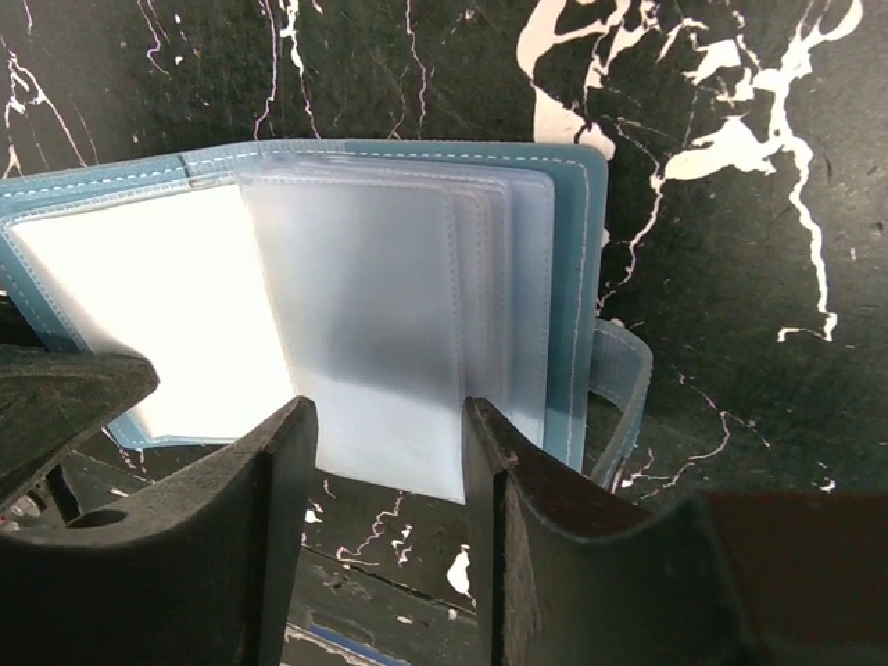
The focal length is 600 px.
1. How far do the fingertips need to slide left or right to match up with the wallet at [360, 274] (metres)?
Left: 0.005 m
2. Forward distance along the tool axis, fingertips to the wallet (metres)?
0.023 m
